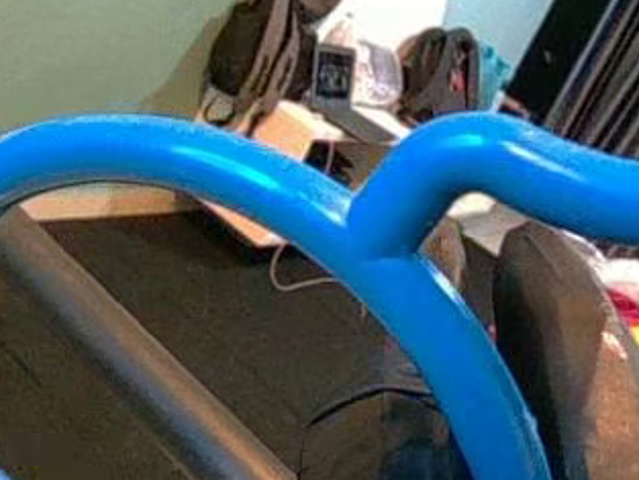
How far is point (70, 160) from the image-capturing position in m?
0.077

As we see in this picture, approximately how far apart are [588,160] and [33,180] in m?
0.054

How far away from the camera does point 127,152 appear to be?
0.071 metres

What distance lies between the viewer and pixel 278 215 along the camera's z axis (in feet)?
0.212

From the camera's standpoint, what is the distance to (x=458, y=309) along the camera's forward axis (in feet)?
0.214

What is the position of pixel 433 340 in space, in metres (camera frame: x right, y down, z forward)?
(0.009, 0.008, 0.064)

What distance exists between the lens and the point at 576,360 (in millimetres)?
68

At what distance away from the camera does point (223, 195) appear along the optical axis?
2.62 inches

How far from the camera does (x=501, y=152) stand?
0.184ft

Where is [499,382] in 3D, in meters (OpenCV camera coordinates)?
(0.014, 0.011, 0.064)

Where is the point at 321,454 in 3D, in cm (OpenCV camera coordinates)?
(0.0, 1.8, 7.2)

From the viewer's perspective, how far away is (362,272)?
65 mm

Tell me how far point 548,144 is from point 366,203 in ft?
0.046

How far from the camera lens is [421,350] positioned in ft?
0.212
